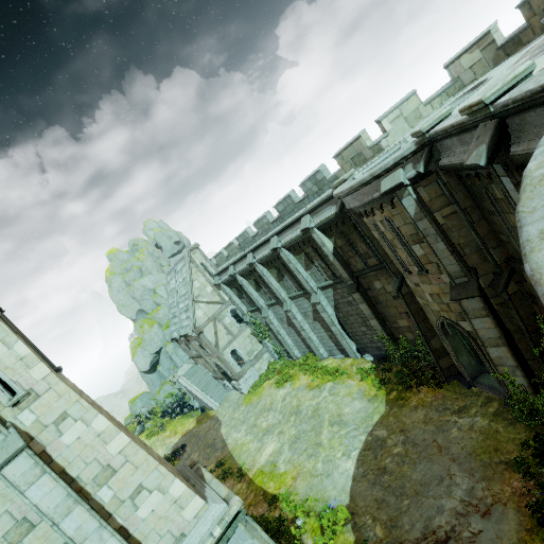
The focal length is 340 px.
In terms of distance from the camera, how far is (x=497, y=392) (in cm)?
1329

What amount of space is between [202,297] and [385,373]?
17527mm

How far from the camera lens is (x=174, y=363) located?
139 ft

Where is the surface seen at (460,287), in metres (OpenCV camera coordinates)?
(6.33, 0.55, 11.21)

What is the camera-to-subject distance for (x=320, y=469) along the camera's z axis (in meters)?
15.9

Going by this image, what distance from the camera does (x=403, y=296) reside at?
14907 mm

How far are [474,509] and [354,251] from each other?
11856mm

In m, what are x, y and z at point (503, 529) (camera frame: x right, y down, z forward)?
(6.77, 7.56, 9.47)

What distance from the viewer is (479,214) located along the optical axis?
9.99 meters

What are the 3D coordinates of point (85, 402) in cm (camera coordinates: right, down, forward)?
(-521, 366, 944)

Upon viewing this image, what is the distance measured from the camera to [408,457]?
44.8 feet

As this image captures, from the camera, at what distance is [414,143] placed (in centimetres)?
968

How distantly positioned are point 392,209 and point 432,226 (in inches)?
61.3

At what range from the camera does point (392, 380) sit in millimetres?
18579

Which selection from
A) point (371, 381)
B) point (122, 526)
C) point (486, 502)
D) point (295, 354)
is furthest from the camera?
point (295, 354)

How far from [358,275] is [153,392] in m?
36.4

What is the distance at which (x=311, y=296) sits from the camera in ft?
74.2

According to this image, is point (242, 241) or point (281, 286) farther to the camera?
point (242, 241)

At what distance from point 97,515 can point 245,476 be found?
531 inches

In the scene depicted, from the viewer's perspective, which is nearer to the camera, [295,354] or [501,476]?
[501,476]

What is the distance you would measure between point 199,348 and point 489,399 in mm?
24806

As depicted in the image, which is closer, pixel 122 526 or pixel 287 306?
pixel 122 526

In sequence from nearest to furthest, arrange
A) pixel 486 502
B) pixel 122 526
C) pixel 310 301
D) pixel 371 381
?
1. pixel 122 526
2. pixel 486 502
3. pixel 371 381
4. pixel 310 301
